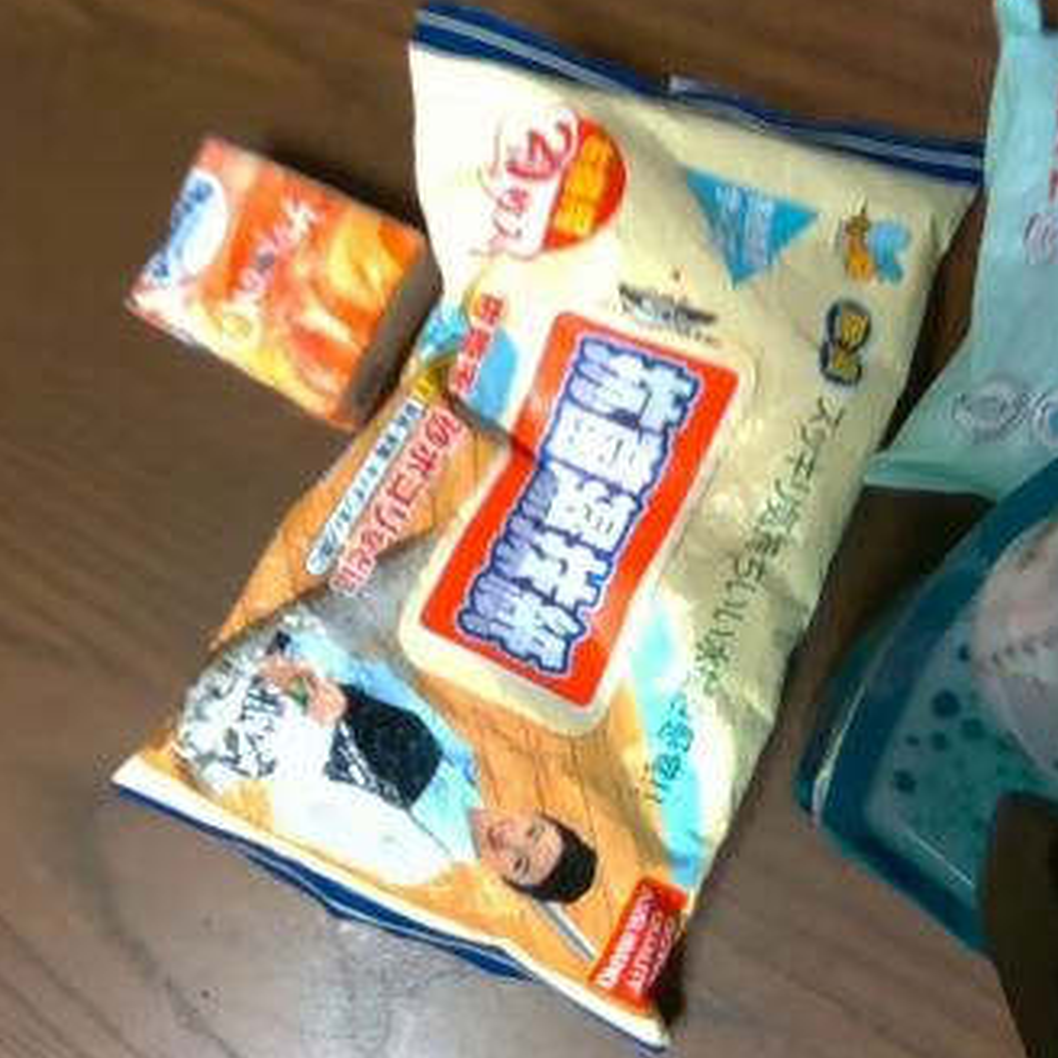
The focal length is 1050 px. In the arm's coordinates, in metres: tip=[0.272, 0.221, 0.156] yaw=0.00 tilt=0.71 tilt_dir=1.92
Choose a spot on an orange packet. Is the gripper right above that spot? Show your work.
Orange packet: at (288, 275)
Where the gripper would land: (599, 840)
Offset right in the picture ≈ -0.074 m
Offset up in the picture ≈ 0.137 m
Picture right, in the arm's axes = (cos(yaw), sin(yaw)) = (cos(0.00), sin(0.00)) = (1.000, 0.000)
Picture up, in the arm's axes = (-sin(yaw), cos(yaw)) = (0.000, 1.000)
Move = offset right · picture right + offset up · picture up = -0.074 · (1.000, 0.000) + 0.137 · (0.000, 1.000) = (-0.074, 0.137) m
Goal = tip + move = (0.272, 0.221) + (-0.074, 0.137) = (0.198, 0.358) m
Length of the move = √((-0.074)² + 0.137²) = 0.156 m
Lined up (within 0.02 m)? 0.156 ≥ 0.02, so no
